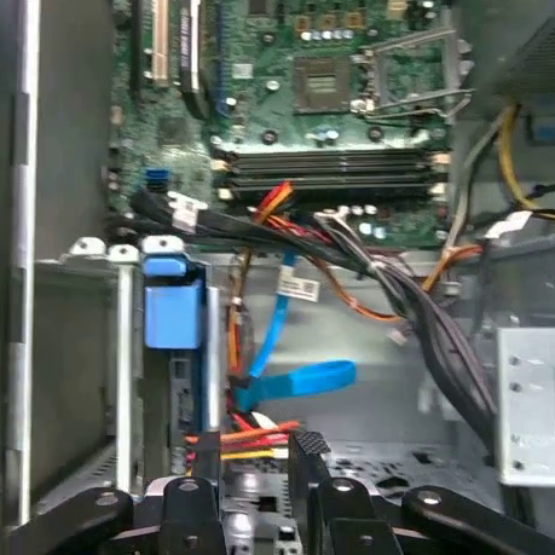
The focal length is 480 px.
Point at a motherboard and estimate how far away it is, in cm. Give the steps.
Location: (317, 82)
Edges: (113, 103), (456, 112)
Span in the image = √((456 - 113)² + (112 - 103)²) = 343 px
Physical span ≈ 24.5 cm
Distance = focal length × physical span / span in the image = 480 × 24.5 / 343 = 34.3 cm
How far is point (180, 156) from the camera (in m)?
0.354
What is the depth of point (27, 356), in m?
0.201
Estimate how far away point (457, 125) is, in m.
0.343
